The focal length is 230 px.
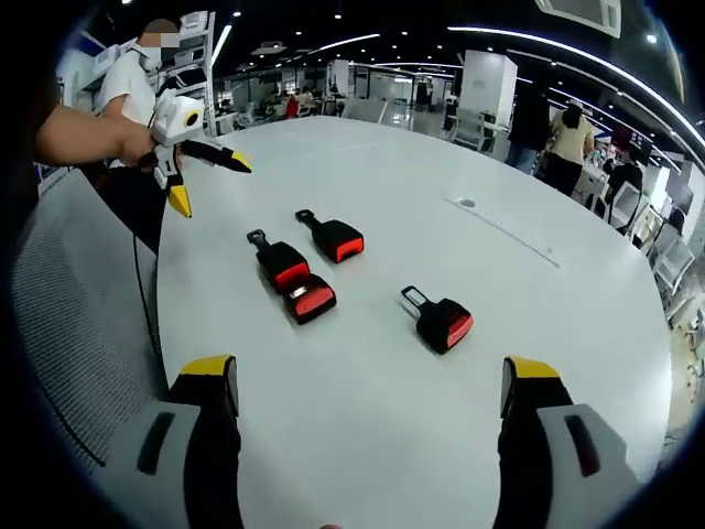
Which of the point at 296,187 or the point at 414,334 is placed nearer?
the point at 414,334

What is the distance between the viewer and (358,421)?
16.9cm

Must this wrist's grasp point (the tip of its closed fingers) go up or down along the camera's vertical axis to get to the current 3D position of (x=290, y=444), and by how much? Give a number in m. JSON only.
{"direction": "down", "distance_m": 0.092}

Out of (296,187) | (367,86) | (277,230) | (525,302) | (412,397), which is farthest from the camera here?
(367,86)

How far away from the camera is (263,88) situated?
4547mm

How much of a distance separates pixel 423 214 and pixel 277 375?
15.13 inches

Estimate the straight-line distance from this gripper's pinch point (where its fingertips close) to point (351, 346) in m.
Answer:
0.107

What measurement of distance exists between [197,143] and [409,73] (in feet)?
23.259

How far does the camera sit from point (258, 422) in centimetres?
15.8

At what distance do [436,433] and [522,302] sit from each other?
0.230 m

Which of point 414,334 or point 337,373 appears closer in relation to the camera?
point 337,373

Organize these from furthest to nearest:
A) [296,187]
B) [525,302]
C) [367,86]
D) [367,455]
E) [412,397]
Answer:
[367,86] > [296,187] > [525,302] > [412,397] > [367,455]

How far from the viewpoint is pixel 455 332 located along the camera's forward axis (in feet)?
0.711

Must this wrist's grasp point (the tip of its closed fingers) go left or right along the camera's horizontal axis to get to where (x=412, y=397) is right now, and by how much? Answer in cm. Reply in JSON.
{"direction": "right", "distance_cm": 4.5}

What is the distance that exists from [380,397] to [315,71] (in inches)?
299.55

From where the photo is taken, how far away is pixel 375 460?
14.2 centimetres

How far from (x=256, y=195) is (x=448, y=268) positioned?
0.441 metres

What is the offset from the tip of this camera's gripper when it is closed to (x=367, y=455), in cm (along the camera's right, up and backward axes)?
(0.2, -9.8, -1.9)

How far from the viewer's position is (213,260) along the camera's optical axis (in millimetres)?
318

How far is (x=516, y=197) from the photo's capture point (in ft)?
1.949

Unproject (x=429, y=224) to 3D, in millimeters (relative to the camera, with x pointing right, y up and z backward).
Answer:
(130, 73, -420)

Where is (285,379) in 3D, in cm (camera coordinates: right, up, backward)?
(-7.1, -11.1, -19.6)

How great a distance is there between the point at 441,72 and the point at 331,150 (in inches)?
254.26

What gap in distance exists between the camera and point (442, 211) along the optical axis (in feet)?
1.533

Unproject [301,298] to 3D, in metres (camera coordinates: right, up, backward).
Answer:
(-0.062, -0.037, -0.241)

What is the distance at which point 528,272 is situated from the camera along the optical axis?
33.1cm

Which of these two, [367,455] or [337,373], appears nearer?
[367,455]
